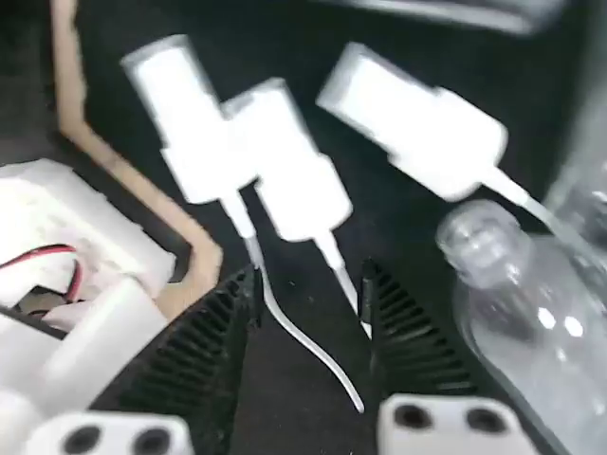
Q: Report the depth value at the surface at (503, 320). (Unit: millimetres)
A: Roughly 144 mm.
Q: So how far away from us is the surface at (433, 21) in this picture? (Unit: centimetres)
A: Roughly 10.7 cm.
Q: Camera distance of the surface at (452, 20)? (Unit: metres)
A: Roughly 0.106 m.
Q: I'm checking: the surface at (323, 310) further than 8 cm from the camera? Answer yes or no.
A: Yes.
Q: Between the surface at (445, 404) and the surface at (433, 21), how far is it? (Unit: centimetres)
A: Roughly 8.8 cm.
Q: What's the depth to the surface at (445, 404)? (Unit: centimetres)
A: Roughly 7.9 cm.
